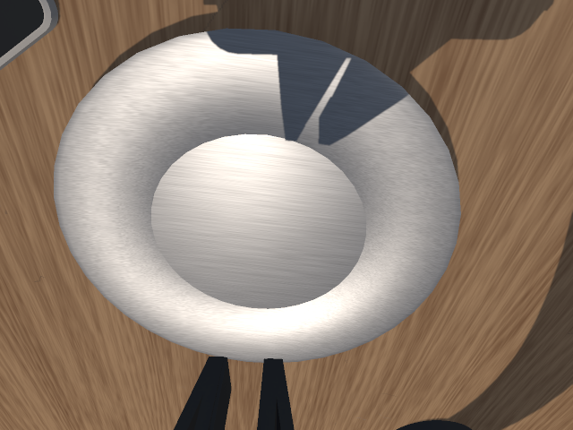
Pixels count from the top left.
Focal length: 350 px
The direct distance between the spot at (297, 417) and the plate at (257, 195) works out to 25.4 cm.
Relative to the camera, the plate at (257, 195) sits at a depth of 19.3 cm.
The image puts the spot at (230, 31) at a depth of 13.8 cm.
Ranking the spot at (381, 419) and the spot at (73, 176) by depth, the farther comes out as the spot at (381, 419).
